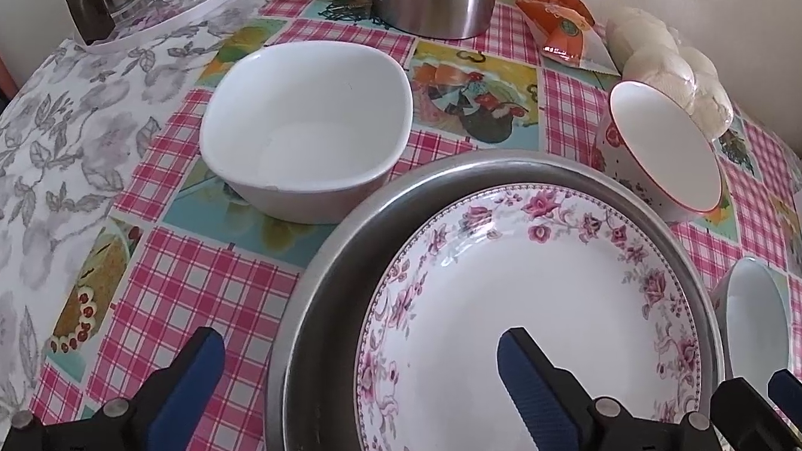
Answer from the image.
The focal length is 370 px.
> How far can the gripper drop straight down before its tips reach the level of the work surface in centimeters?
6.0
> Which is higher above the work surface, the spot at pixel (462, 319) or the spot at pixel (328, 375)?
spot at pixel (328, 375)
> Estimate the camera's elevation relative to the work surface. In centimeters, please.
19.3
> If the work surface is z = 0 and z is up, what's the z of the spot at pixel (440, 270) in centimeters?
3.8
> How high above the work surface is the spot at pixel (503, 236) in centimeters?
3.7
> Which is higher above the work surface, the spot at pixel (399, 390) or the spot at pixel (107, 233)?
spot at pixel (399, 390)
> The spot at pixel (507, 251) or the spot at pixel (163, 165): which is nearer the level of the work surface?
spot at pixel (163, 165)
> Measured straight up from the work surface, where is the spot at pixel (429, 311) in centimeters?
3.5
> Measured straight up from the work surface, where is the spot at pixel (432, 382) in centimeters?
3.2
